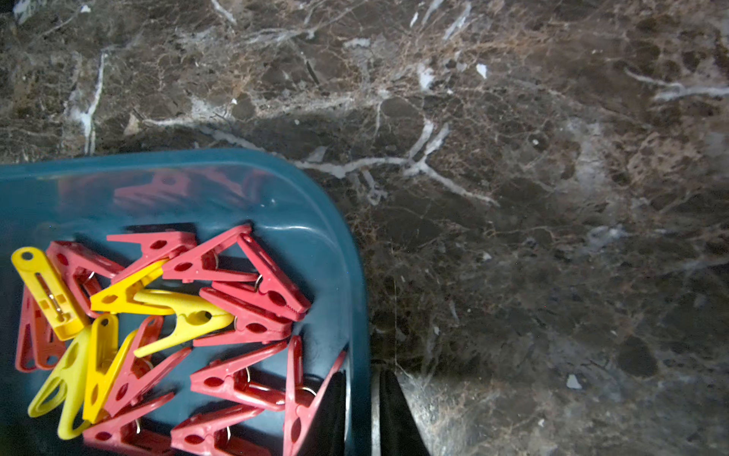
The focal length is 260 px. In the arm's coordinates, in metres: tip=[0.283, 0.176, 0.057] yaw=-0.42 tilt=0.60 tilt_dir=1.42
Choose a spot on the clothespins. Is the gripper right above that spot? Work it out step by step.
Clothespins: pixel (236, 304)
Going straight down, the gripper lands at: (362, 380)
Error right in the picture ≈ -0.073 m
Error up in the picture ≈ 0.020 m
Picture right, in the arm's axes = (cos(yaw), sin(yaw)) = (cos(-0.42), sin(-0.42)) = (0.913, -0.408)
Picture up, in the arm's axes = (-sin(yaw), cos(yaw)) = (0.408, 0.913)
Move = error right × picture right + error up × picture up = -0.073 × (0.913, -0.408) + 0.020 × (0.408, 0.913) = (-0.058, 0.048) m
Target = tip + move = (0.283, 0.176) + (-0.058, 0.048) = (0.225, 0.224) m
Distance to move = √((-0.058)² + 0.048²) = 0.075 m
Lined up (within 0.02 m)? 0.075 ≥ 0.02, so no
